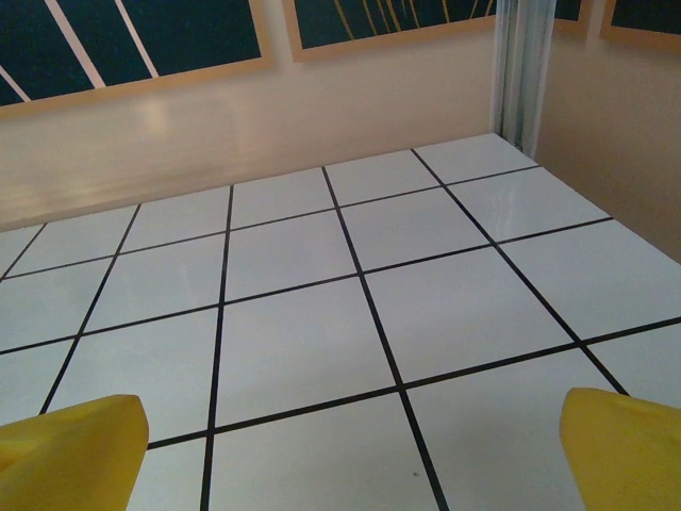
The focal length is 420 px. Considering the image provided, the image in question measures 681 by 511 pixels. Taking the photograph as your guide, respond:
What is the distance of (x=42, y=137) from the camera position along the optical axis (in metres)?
0.428

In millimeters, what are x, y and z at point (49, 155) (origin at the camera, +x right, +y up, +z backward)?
(-306, 109, -437)

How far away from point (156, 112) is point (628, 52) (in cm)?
43.4

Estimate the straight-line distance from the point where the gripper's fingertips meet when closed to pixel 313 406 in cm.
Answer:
13.1

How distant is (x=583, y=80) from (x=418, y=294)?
0.931 feet

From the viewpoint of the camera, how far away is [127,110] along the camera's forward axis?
0.427m

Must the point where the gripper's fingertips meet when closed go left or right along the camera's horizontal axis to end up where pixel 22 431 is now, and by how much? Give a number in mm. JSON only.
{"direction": "left", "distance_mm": 58}

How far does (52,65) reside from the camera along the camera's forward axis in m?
0.399

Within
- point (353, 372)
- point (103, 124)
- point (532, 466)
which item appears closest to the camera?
point (532, 466)

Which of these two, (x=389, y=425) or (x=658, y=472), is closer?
(x=658, y=472)

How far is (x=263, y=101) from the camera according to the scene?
445 mm

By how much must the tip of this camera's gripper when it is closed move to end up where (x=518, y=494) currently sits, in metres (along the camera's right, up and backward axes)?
(0.071, -0.061, -0.076)

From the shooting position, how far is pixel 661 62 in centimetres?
31.0

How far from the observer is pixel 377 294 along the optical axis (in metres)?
0.280

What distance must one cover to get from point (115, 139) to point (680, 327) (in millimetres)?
500

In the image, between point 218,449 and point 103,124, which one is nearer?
point 218,449

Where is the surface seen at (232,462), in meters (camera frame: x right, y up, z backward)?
(-0.051, -0.096, -0.198)

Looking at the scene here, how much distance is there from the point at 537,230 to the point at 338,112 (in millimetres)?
255

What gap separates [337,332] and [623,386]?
0.150 meters

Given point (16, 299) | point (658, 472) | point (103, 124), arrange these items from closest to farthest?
point (658, 472) → point (16, 299) → point (103, 124)

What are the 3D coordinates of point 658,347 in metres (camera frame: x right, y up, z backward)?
(0.165, -0.045, -0.216)

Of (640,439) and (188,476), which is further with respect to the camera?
(188,476)

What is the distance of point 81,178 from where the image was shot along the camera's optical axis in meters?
0.453

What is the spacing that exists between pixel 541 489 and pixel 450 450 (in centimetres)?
3.8

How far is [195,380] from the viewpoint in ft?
0.791

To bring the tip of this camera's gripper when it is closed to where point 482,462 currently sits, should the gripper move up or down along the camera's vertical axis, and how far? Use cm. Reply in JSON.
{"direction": "down", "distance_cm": 5.4}

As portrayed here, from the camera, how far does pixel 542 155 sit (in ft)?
1.567
